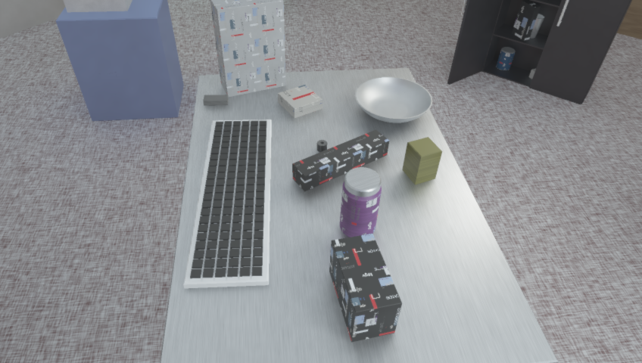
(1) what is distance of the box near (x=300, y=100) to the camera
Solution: about 108.7 centimeters
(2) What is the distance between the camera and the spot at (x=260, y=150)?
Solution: about 96.5 centimeters
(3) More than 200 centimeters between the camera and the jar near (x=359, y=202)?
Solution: no
